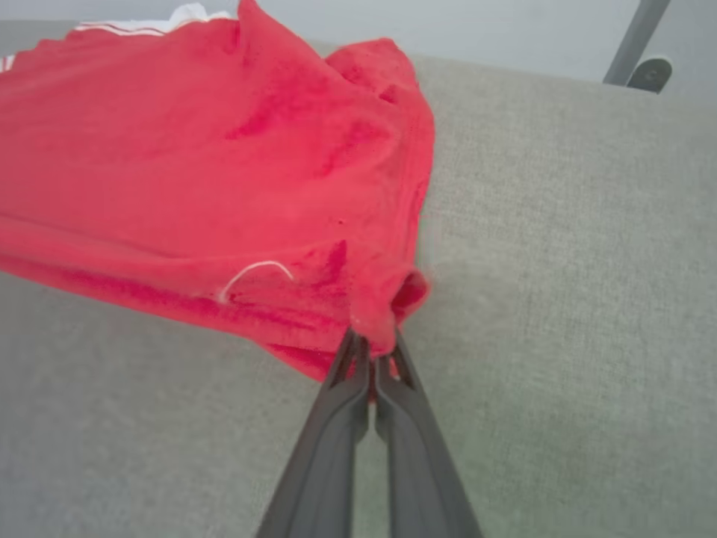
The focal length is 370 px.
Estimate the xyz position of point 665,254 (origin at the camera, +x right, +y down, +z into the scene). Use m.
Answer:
(0.174, -0.008, 0.201)

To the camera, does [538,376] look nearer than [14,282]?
Yes

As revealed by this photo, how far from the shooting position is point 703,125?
25.2cm

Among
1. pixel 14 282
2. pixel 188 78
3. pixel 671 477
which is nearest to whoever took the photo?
pixel 671 477

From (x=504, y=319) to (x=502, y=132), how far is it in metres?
0.138

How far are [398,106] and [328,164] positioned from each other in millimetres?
60

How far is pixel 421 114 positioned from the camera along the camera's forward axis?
23.7 cm

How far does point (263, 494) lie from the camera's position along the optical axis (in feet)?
0.533

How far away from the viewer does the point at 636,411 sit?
16.4 cm

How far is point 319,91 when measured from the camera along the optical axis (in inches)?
9.44

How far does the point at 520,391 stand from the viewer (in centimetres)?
17.1

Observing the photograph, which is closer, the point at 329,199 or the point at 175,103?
the point at 329,199

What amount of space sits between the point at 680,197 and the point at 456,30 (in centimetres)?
34.6

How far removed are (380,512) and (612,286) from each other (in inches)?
6.40

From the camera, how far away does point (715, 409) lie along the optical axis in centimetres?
16.3

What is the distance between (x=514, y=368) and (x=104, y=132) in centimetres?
30.4

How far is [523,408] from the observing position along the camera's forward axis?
16.8 cm

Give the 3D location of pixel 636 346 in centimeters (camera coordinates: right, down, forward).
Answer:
(13.9, 3.9, 17.7)

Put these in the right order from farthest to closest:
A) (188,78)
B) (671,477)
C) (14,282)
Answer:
(188,78) → (14,282) → (671,477)

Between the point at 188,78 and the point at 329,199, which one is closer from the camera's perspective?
the point at 329,199

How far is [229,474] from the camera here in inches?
6.59

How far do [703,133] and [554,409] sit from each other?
0.787 ft

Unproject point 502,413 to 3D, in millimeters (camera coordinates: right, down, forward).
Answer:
(66, 67, 167)
